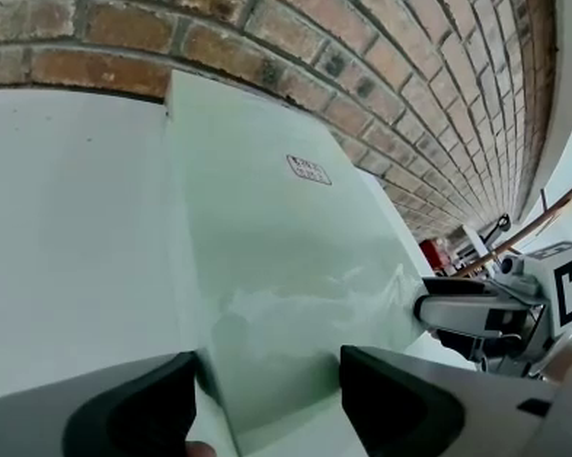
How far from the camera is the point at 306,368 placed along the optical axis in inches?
3.22

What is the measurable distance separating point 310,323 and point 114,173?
0.194 m

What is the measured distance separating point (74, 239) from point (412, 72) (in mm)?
530

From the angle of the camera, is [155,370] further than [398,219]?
No

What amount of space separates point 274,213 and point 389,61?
0.381 metres

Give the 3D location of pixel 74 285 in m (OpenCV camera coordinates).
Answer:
(-0.130, 0.034, 0.098)

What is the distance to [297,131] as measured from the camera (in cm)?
18.2

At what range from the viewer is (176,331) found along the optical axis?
123 mm

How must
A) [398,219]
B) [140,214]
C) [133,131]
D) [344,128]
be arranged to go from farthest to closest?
1. [398,219]
2. [344,128]
3. [133,131]
4. [140,214]

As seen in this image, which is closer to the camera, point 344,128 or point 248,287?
point 248,287

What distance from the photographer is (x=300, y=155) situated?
160 mm

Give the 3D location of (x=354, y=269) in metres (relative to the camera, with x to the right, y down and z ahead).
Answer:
(0.040, 0.024, 0.126)

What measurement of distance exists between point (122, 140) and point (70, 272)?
0.474ft

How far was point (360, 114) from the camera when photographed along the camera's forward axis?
0.392 m

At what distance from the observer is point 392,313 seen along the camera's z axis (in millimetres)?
125

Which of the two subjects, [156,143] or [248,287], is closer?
[248,287]

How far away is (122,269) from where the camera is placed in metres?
0.122

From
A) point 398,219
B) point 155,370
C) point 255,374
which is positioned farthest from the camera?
point 398,219

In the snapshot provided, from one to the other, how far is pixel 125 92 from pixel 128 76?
2.2cm

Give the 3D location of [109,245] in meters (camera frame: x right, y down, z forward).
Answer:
(-0.122, 0.010, 0.125)

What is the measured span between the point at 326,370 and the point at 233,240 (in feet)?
0.239

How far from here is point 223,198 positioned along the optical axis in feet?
0.359

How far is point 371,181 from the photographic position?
526mm
